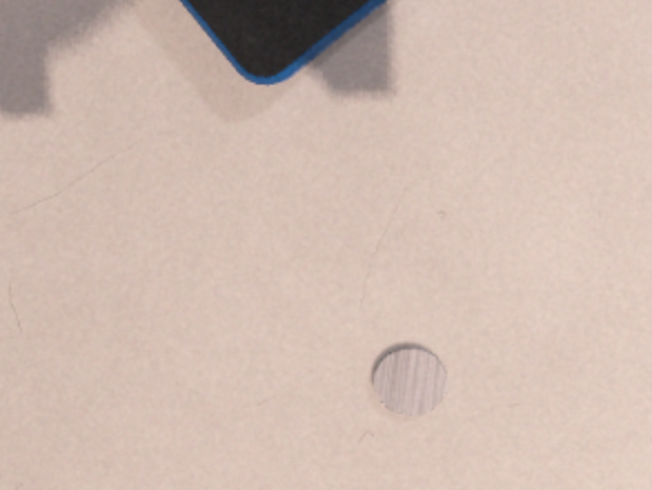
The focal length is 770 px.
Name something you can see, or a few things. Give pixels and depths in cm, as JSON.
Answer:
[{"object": "coin", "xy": [410, 381], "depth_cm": 21.1}]

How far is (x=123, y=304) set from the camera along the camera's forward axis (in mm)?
222

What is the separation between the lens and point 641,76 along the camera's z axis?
0.18 meters

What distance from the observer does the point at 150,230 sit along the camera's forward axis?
21.5 cm

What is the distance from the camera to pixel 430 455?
218mm

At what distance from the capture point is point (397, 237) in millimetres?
204

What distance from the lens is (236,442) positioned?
0.23 metres
